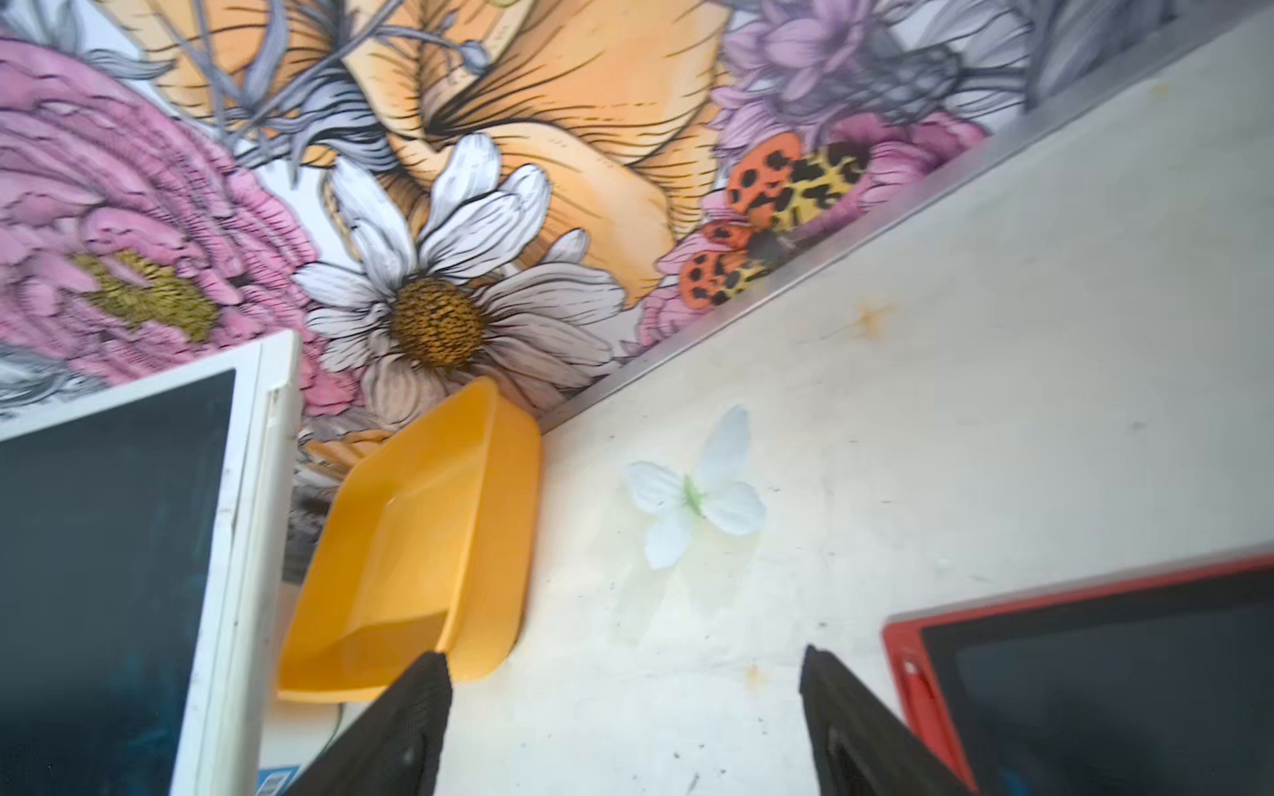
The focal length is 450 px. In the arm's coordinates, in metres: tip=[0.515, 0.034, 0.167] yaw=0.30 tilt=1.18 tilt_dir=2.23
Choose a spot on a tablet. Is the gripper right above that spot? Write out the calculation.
Tablet: pixel (1099, 689)
Where the gripper would land: (866, 704)
Offset right in the picture ≈ 0.077 m
Offset up in the picture ≈ 0.003 m
Picture right, in the arm's axes = (cos(yaw), sin(yaw)) = (cos(0.30), sin(0.30)) = (0.955, 0.296)
Picture up, in the arm's axes = (-sin(yaw), cos(yaw)) = (-0.296, 0.955)
Move = offset right × picture right + offset up × picture up = 0.077 × (0.955, 0.296) + 0.003 × (-0.296, 0.955) = (0.073, 0.026) m
Goal = tip + move = (0.515, 0.034) + (0.073, 0.026) = (0.588, 0.060) m
Distance to move = √(0.073² + 0.026²) = 0.077 m
Lined up (within 0.02 m)? 0.077 ≥ 0.02, so no
